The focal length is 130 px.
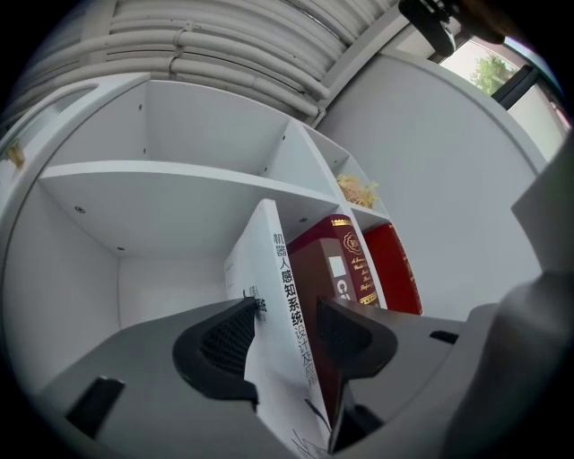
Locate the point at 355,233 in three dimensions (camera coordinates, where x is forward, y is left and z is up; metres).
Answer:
(0.172, -0.093, -0.003)

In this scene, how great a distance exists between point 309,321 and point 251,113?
0.455m

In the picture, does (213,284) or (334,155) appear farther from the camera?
(334,155)

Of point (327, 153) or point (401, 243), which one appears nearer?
point (401, 243)

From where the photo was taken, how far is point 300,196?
6.57 inches

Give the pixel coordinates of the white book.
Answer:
(269, 260)

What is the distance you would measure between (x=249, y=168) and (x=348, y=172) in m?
0.377

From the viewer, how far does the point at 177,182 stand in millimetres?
96

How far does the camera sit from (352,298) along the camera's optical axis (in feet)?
0.388

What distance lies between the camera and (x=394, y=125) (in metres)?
0.552

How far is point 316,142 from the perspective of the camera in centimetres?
40.3

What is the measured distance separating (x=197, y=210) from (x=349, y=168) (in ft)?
1.774

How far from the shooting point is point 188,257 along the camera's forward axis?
0.768ft

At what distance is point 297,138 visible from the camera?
303 mm

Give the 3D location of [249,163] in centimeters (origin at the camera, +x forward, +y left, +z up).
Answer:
(43.2, 12.9, 23.4)

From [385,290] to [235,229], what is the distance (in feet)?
1.370

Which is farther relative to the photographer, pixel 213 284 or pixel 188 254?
pixel 213 284

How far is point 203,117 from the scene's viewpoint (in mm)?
255
